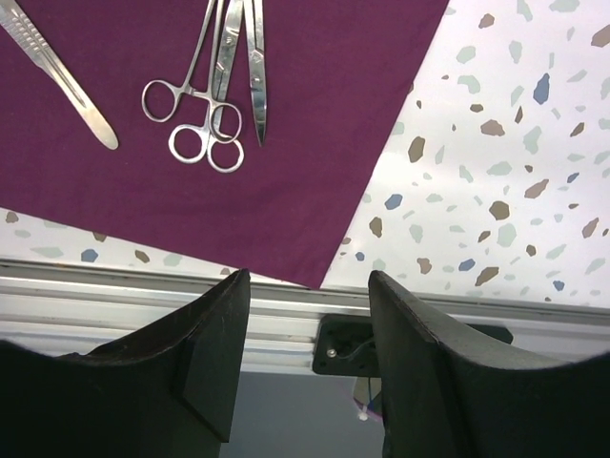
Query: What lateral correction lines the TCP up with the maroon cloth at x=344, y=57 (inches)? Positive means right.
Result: 0.9
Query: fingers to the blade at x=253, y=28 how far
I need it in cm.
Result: 18.3
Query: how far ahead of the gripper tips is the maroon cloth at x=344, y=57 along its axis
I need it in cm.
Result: 17.8
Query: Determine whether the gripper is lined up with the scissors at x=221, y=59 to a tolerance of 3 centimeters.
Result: no
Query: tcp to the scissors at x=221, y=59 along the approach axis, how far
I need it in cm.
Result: 16.9
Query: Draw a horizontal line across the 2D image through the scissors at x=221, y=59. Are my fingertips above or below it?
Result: below
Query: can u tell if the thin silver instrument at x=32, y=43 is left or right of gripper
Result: left
